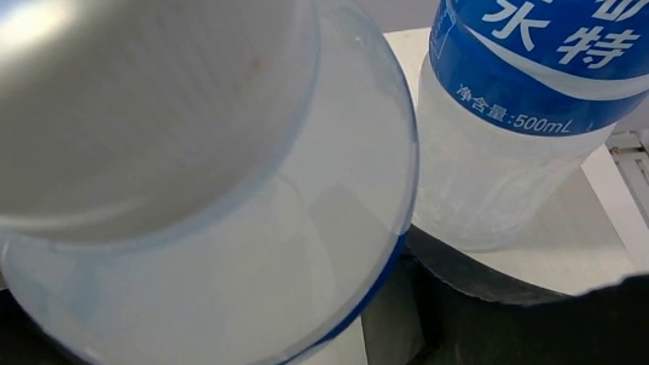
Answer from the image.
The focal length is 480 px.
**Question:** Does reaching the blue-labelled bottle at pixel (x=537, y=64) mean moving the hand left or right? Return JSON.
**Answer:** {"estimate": "right"}

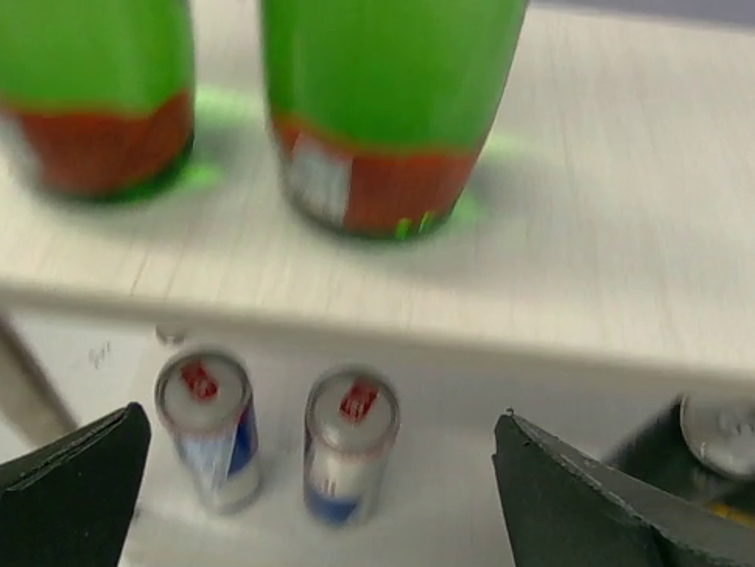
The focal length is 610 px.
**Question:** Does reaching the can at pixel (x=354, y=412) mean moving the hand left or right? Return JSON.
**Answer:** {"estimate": "right"}

